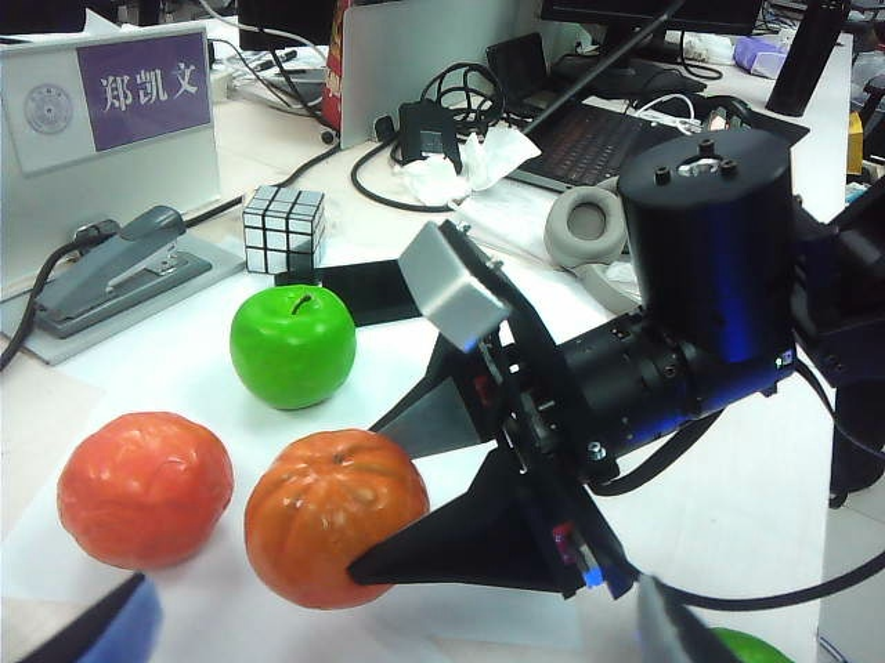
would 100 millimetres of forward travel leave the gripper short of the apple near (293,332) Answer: Yes
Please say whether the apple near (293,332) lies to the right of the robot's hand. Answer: No
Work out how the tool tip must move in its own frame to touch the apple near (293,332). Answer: Left by 91 millimetres; down by 105 millimetres; forward by 268 millimetres
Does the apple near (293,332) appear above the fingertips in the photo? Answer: Yes
